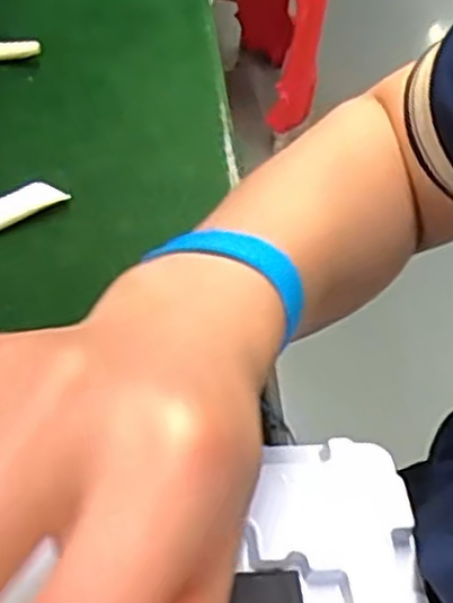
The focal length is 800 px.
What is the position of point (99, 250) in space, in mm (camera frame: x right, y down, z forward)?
(-66, -26, 414)

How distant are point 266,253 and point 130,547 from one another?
145 mm

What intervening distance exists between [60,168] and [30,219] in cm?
4.4

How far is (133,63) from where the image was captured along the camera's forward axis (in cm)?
52.0

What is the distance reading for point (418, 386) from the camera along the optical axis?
462 millimetres

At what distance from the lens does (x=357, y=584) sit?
275 millimetres

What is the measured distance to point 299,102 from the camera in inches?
63.82

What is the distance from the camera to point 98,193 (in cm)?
43.7

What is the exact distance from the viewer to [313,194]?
0.330 m

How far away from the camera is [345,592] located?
0.273 m

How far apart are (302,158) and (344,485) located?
14.0 cm

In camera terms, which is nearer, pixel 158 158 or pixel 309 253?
pixel 309 253

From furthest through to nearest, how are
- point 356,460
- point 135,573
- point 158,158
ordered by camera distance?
point 158,158 > point 356,460 > point 135,573

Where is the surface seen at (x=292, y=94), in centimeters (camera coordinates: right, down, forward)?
(12.2, -39.4, 160.3)

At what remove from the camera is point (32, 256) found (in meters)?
0.404

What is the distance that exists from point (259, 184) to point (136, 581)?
8.90 inches

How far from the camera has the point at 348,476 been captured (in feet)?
0.982

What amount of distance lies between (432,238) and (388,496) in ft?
0.530

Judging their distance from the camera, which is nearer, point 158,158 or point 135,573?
point 135,573

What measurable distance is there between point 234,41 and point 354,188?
160.6 cm

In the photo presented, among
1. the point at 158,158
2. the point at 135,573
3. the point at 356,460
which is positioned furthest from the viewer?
the point at 158,158

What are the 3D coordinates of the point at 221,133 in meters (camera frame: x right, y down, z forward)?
(-0.004, -0.099, 0.488)

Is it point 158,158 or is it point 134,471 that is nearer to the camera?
point 134,471
